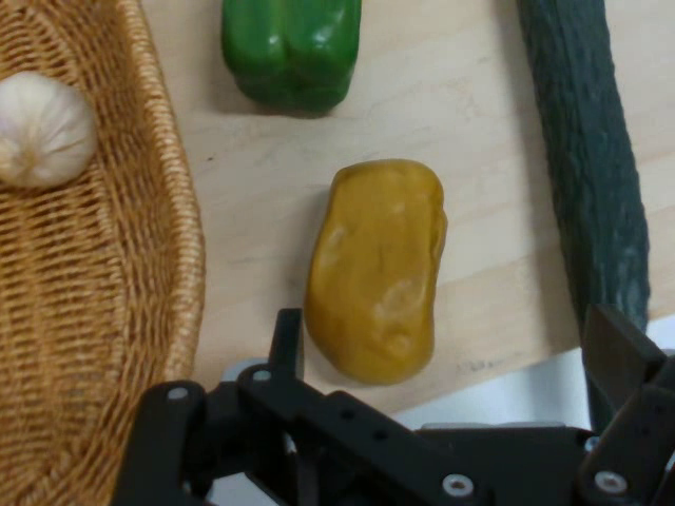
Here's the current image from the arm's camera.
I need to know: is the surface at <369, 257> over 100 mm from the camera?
Yes
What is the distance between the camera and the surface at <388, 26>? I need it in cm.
33.0 cm
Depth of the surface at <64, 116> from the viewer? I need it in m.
0.265 m
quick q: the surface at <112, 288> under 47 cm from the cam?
Yes
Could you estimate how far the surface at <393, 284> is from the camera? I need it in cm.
24.0 cm
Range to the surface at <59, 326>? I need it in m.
0.274 m
